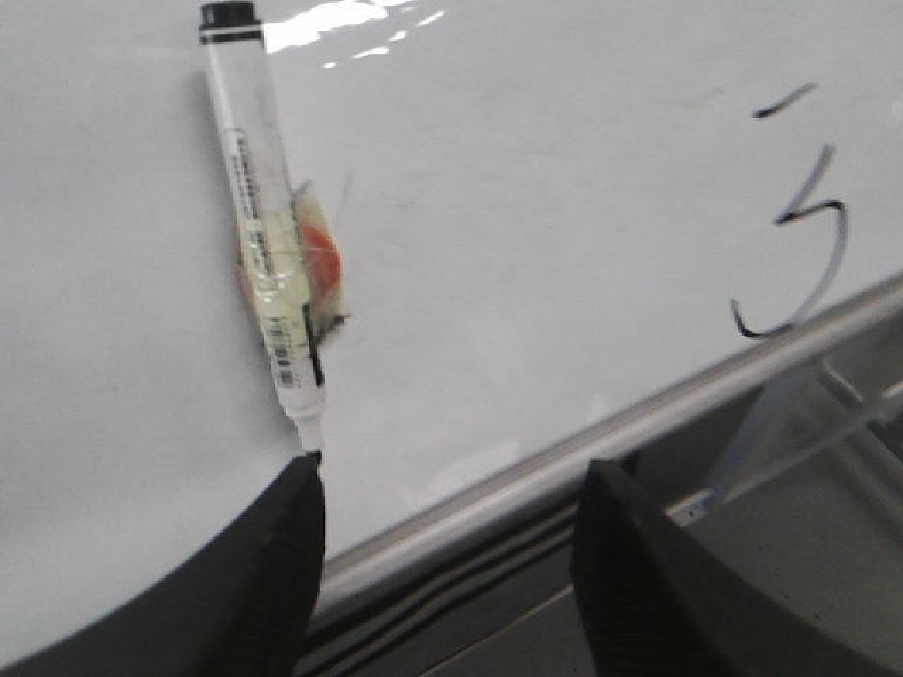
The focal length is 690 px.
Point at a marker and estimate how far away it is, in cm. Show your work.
Pixel: (240, 81)
Opposite edges: (239, 233), (293, 222)
Size in the image = sqrt((293 - 239)^2 + (233 - 222)^2) = 55 px
Actual size: about 1.5 cm
Depth = focal length * actual size / size in the image = 690 * 1.5 / 55 = 18.8 cm
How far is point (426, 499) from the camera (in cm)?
26.8
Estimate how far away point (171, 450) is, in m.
0.223
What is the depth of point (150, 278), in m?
0.203
